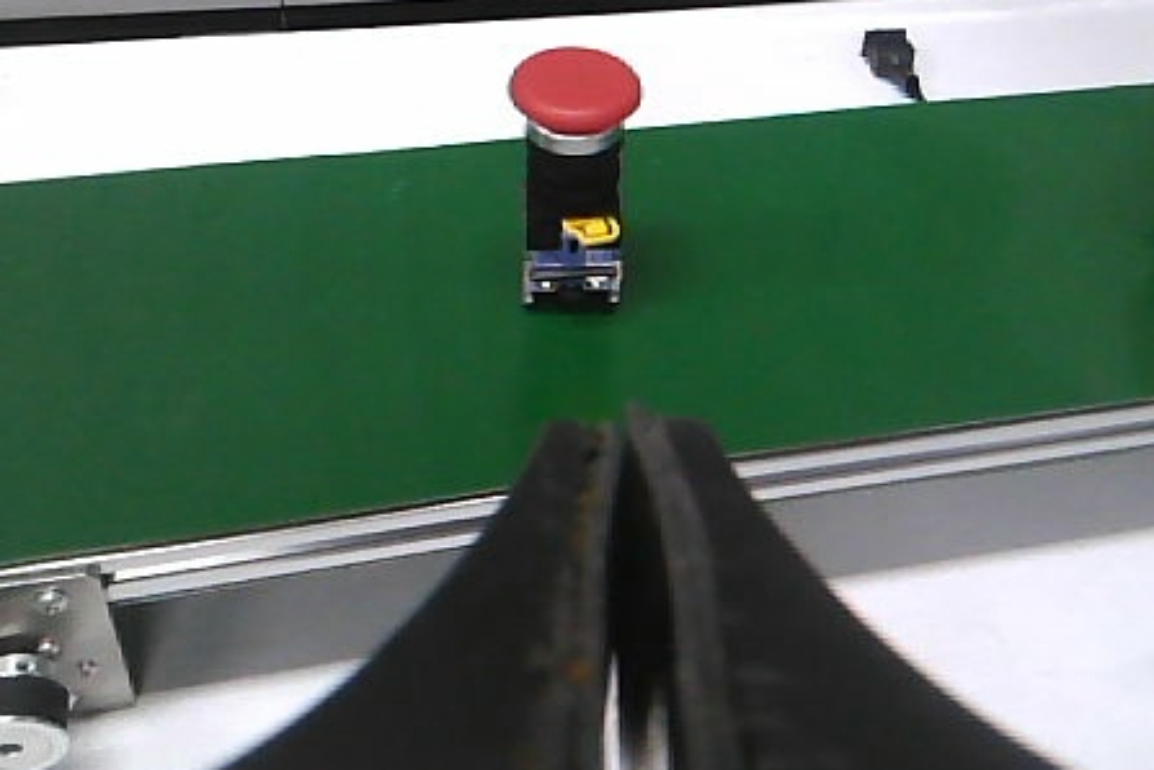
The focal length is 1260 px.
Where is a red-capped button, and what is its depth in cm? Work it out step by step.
Pixel: (577, 91)
Edge pixels: (509, 91), (638, 91)
Size in pixels = 638 − 509 = 129 px
Actual size ≈ 3.5 cm
Depth = focal length × actual size / size in pixels = 1260 × 3.5 / 129 = 34.2 cm
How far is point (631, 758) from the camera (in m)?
0.110
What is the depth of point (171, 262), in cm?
39.8
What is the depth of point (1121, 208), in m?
0.447
